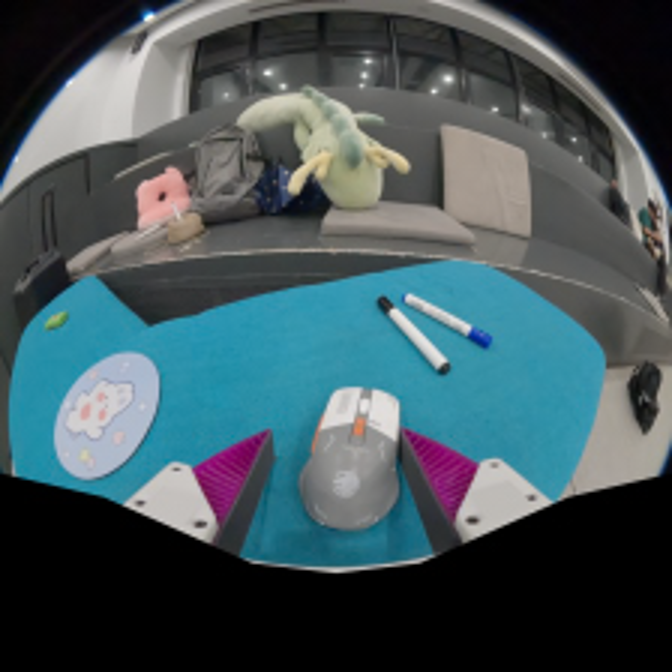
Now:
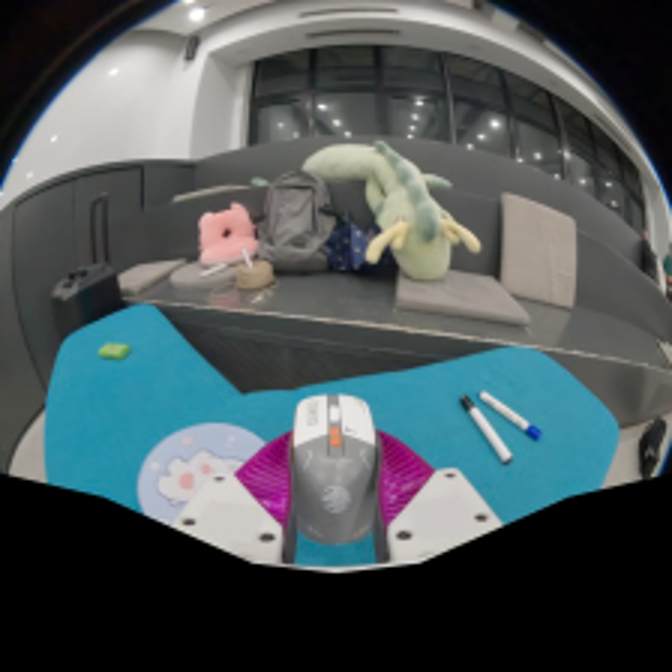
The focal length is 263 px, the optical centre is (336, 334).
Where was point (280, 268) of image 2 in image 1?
[211, 218]
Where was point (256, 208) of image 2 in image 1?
[188, 167]
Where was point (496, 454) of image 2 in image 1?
[427, 361]
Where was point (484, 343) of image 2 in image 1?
[419, 258]
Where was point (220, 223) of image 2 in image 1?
[155, 188]
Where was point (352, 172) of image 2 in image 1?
[280, 118]
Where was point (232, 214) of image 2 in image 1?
[166, 177]
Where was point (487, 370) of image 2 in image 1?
[418, 278]
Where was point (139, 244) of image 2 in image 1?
[87, 228]
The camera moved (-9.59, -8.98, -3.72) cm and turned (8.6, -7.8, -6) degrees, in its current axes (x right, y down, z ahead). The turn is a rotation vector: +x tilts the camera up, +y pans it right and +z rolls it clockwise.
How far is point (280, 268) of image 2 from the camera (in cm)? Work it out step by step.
In image 1: (211, 218)
Lens distortion: too large to triangulate
Depth ≈ 106.0 cm
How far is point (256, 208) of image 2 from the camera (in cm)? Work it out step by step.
In image 1: (188, 167)
Lens distortion: too large to triangulate
Depth ≈ 116.6 cm
